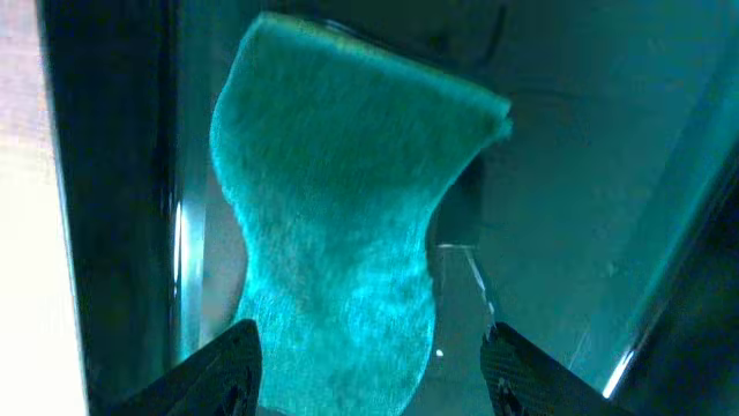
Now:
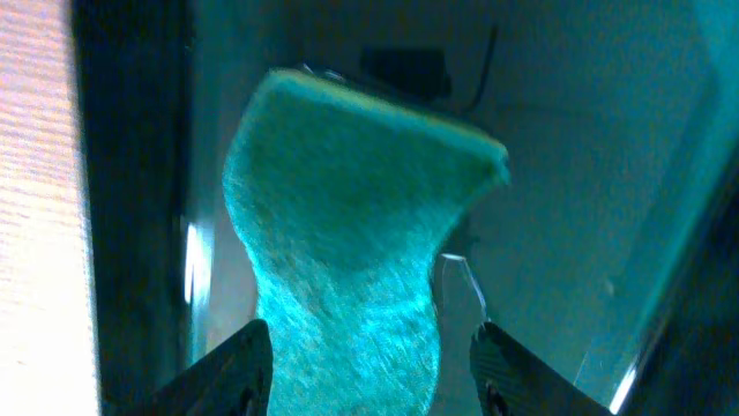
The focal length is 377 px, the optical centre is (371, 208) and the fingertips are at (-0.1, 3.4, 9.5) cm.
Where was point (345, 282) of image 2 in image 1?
[337, 244]
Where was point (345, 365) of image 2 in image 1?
[336, 331]
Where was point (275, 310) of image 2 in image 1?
[264, 273]
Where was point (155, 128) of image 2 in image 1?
[136, 70]
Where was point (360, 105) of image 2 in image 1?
[354, 50]
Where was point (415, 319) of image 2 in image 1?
[409, 287]
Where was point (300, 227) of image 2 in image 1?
[290, 185]
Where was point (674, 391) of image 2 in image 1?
[671, 372]
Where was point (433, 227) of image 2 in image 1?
[431, 187]
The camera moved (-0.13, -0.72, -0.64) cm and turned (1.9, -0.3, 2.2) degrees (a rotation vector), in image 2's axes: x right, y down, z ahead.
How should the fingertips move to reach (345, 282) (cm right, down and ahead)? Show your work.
Same point in image 1: (337, 244)
Lens distortion: small
Corrected for the turn = (337, 244) rotated by (-1.9, 0.3, -2.2) degrees = (341, 258)
Disparity in y = 258 - 282 = -24 px
Pixels from centre = 258 - 208 = 50 px
Depth = (focal length * move down - pixels from centre * move ahead) / disparity = (377 * (-0.72) - 50 * (-0.64)) / (-24) = (-271.44 - (-32)) / (-24) = -239.44 / (-24) = 10.0 cm
Right of the camera = (x - centre x) * depth / focal length = (345 - 371) * 10.0 / 377 = -0.7 cm
Down from the camera = (y - centre y) * depth / focal length = (282 - 208) * 10.0 / 377 = 2.0 cm
From the fingertips = (right, down, depth) - fingertips = (-0.7, 2.0, 10.0) - (-0.1, 3.4, 9.5) = (-0.6, -1.4, 0.5) cm
Would closing now pinch that exact spot? maybe
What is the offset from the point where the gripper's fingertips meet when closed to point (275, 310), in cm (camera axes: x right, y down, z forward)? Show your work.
Same point in image 1: (264, 273)
Lens distortion: small
Corrected for the turn = (264, 273) rotated by (-1.9, 0.3, -2.2) degrees = (268, 290)
Disparity in y = 290 - 310 = -20 px
Pixels from centre = 290 - 208 = 82 px
Depth = (focal length * move down - pixels from centre * move ahead) / disparity = (377 * (-0.72) - 82 * (-0.64)) / (-20) = (-271.44 - (-52.48)) / (-20) = -218.96 / (-20) = 10.9 cm
Right of the camera = (x - centre x) * depth / focal length = (275 - 371) * 10.9 / 377 = -2.8 cm
Down from the camera = (y - centre y) * depth / focal length = (310 - 208) * 10.9 / 377 = 2.9 cm
From the fingertips = (right, down, depth) - fingertips = (-2.8, 2.9, 10.9) - (-0.1, 3.4, 9.5) = (-2.7, -0.5, 1.4) cm
Would closing now pinch that exact spot? maybe
